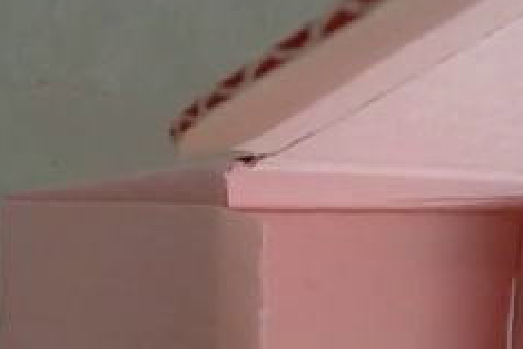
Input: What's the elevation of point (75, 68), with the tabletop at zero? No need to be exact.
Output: about 0 cm
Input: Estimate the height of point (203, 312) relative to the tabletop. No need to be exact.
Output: about 4 cm
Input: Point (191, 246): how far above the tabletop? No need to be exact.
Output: about 4 cm
